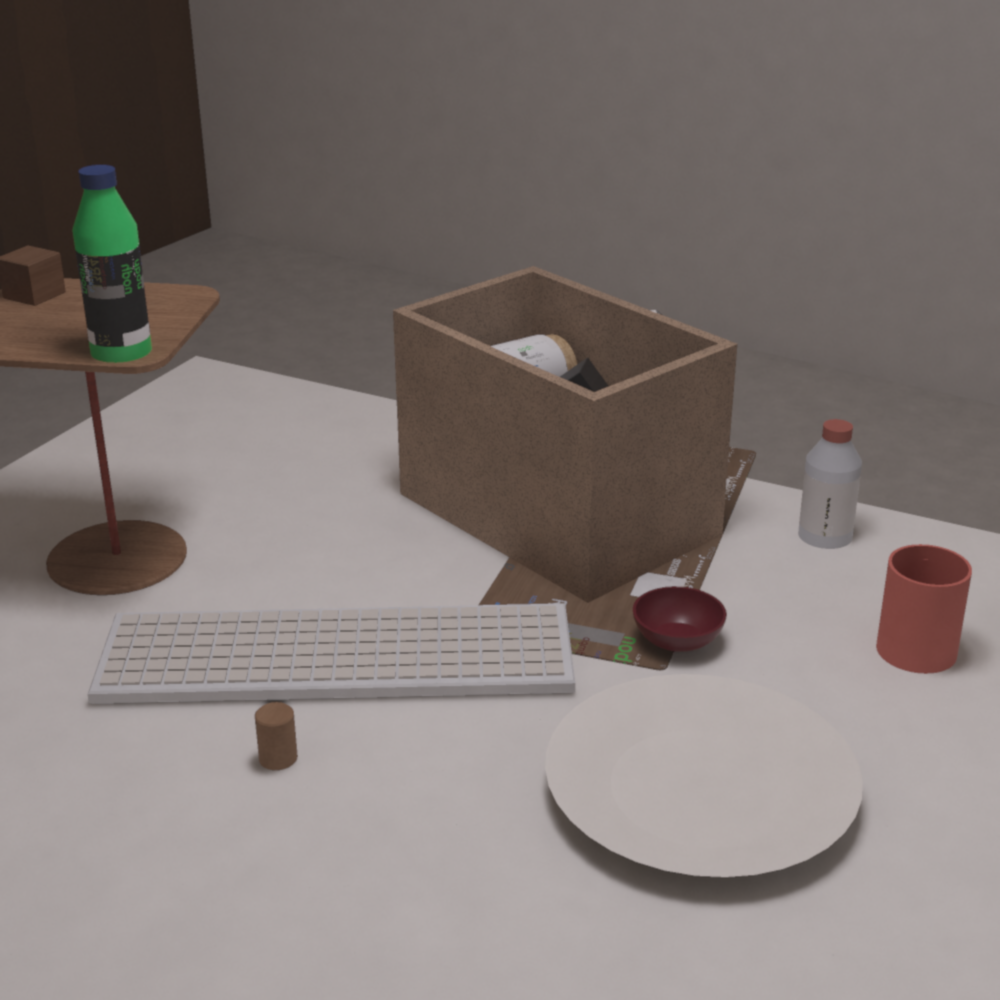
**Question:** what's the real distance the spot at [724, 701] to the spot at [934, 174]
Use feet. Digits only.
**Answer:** 8.7

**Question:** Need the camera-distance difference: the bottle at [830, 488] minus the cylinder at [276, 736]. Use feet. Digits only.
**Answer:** 1.0

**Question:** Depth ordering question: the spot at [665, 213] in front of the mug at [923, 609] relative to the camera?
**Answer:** no

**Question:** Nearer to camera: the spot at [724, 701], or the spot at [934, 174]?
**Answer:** spot at [724, 701]

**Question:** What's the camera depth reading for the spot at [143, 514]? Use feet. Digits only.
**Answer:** 5.4

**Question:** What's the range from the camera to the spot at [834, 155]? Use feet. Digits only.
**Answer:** 12.3

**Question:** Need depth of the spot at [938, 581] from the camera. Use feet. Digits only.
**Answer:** 4.6

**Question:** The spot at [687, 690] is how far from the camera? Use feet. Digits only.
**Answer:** 4.3

